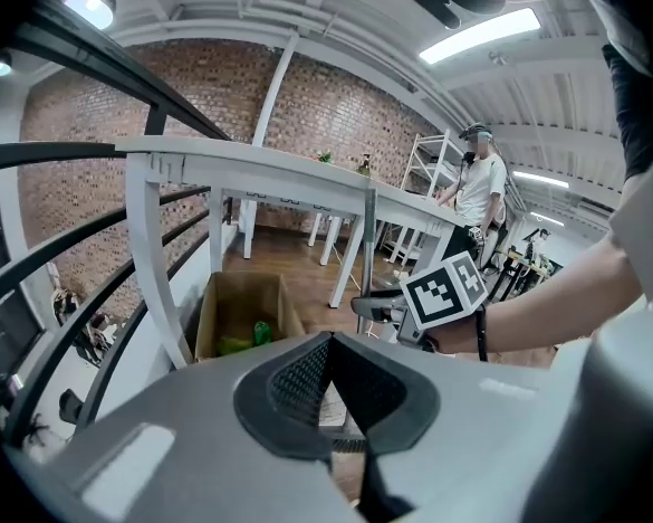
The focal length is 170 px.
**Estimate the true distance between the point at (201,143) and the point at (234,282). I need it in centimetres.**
60.8 centimetres

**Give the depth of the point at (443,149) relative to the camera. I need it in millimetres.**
1601 millimetres

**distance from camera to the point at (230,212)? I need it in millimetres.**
1650 millimetres

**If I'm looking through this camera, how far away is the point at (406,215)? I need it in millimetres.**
369 millimetres

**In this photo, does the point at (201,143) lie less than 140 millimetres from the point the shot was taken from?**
no

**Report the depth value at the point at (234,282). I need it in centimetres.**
68.4 centimetres

